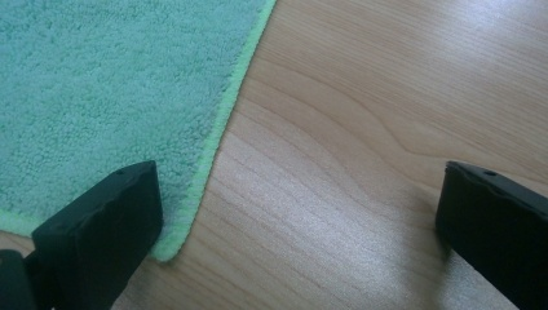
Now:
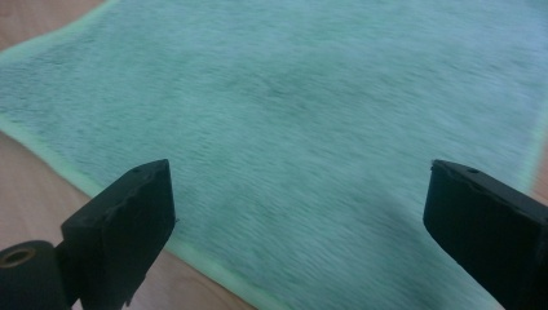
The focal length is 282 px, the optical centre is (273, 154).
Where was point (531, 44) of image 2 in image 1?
out of view
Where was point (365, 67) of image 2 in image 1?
out of view
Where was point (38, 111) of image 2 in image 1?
out of view
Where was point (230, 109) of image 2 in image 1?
out of view
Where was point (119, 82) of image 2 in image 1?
out of view
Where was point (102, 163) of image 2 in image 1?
out of view
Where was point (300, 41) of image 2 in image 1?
out of view
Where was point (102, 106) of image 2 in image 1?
out of view
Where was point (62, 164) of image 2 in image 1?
out of view
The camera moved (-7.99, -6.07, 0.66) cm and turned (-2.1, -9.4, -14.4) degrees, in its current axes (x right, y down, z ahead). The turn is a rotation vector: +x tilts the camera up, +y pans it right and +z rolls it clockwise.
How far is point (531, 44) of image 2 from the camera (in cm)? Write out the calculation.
In image 1: out of view, so can't triangulate
Estimated depth ≈ 15.2 cm
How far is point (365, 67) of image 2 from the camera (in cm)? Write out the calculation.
In image 1: out of view, so can't triangulate
Estimated depth ≈ 15.1 cm
